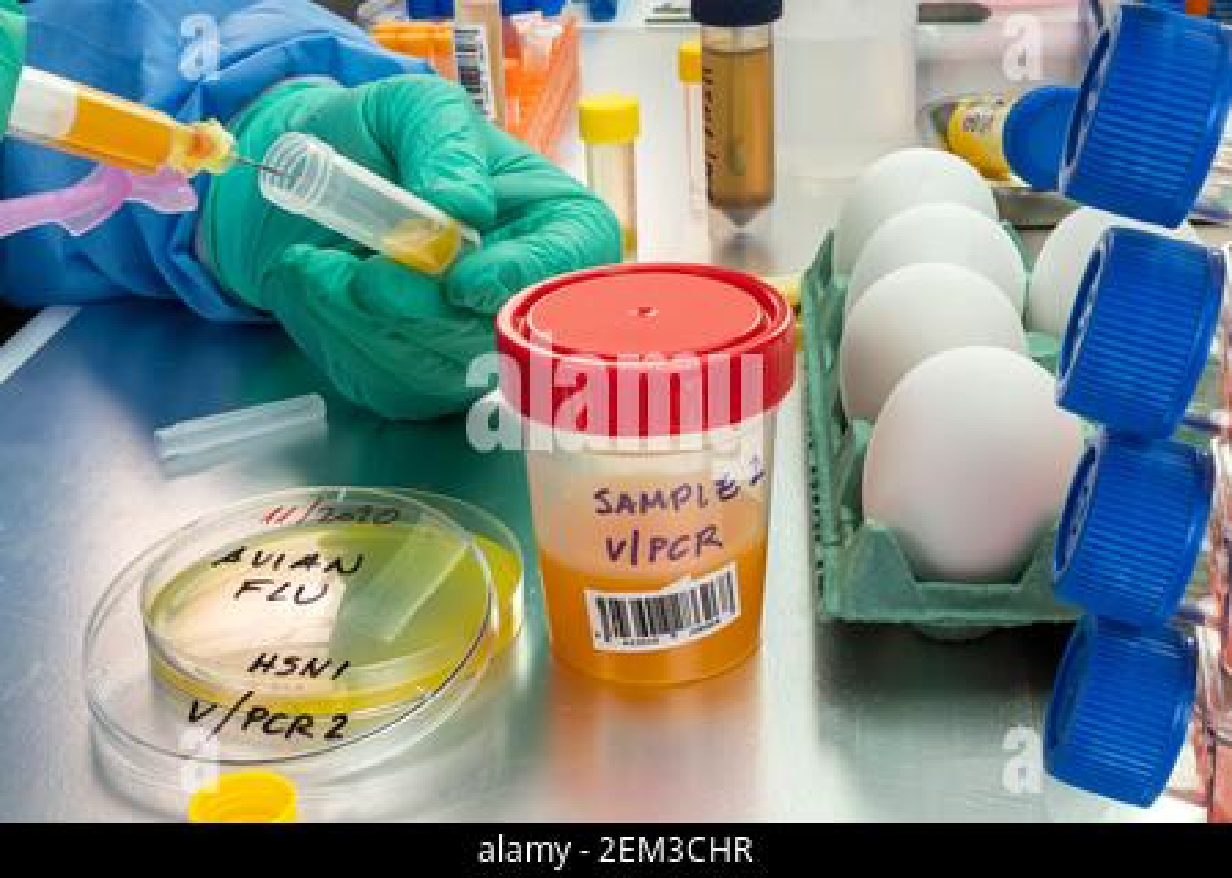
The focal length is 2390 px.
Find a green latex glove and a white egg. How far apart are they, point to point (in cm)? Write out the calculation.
Green latex glove: pixel (380, 294), depth ≈ 62.7 cm
White egg: pixel (972, 465), depth ≈ 53.3 cm
Gap across the image ≈ 14.8 cm
Depth gap = 62.7 − 53.3 = 9.4 cm
Straight-line distance = √(gap across the image² + depth gap²) = √(14.8² + 9.4²) = 17.5 cm
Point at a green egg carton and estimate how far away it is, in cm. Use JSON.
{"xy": [871, 544], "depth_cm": 53.7}
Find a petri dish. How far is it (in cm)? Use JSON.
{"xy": [300, 637], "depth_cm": 57.2}
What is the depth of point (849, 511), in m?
0.575
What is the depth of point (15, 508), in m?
0.657
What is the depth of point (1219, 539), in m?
0.514
